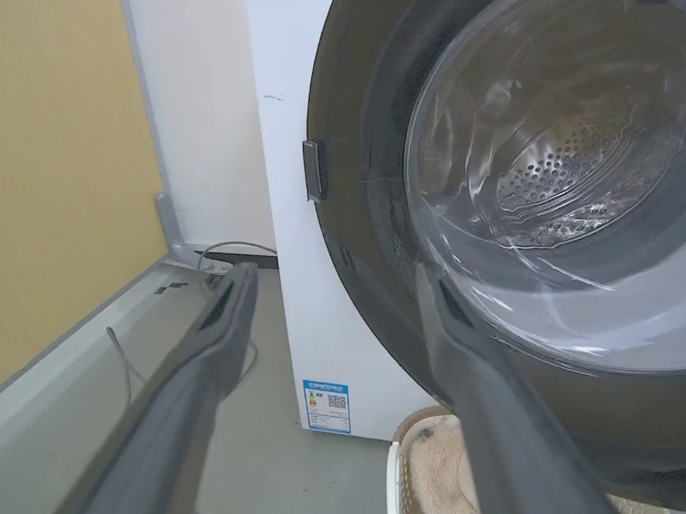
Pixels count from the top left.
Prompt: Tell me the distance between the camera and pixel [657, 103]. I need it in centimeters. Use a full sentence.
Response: Pixel [657, 103] sits 36.3 cm from the camera.

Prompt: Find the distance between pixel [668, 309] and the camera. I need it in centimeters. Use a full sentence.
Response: The picture puts pixel [668, 309] at a depth of 43.3 cm.

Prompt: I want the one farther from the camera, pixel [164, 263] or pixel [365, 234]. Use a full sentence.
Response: Between pixel [164, 263] and pixel [365, 234], the object deeper in the scene is pixel [164, 263].

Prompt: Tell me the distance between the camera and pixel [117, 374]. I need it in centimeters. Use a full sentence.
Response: Looking through the camera, pixel [117, 374] is about 84.7 cm away.

